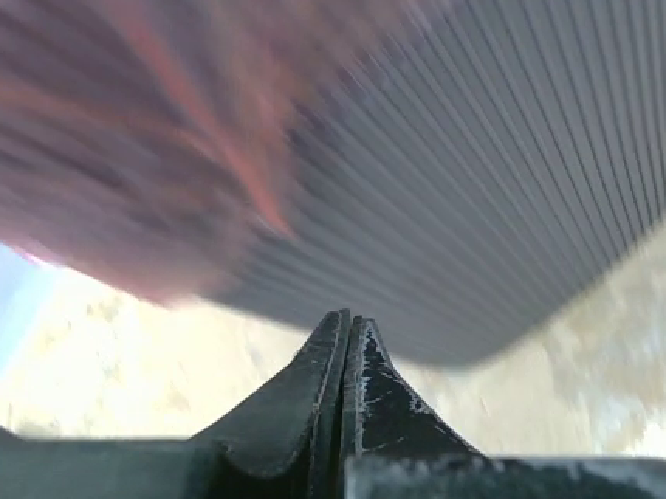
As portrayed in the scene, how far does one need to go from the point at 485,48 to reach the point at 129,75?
0.08m

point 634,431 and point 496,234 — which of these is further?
point 634,431

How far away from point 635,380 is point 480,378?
2.81 inches

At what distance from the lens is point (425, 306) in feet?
0.70

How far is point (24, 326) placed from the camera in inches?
20.91

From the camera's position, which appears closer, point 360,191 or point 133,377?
point 360,191

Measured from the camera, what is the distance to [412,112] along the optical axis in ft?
0.45

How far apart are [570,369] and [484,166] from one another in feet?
0.48

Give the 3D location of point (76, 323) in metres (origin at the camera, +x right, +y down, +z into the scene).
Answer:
(-0.199, 0.057, 0.489)

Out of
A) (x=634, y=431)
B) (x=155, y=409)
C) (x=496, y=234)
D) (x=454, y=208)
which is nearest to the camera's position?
(x=454, y=208)

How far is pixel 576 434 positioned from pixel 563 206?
0.374 ft

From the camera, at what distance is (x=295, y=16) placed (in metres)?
0.10

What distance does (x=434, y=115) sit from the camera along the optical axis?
14.1 cm

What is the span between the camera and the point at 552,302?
0.884 ft

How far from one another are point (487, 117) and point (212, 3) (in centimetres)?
8.0

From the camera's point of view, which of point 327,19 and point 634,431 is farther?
point 634,431

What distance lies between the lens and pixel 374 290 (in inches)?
7.47

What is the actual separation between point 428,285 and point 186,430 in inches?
9.52

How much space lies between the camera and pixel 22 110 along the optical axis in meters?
0.10

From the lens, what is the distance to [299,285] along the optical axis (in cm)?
17.2

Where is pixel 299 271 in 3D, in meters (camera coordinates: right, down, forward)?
(-0.009, 0.006, 0.165)

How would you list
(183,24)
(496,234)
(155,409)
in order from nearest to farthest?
(183,24) → (496,234) → (155,409)

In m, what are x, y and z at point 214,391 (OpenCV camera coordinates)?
(-0.073, 0.088, 0.385)
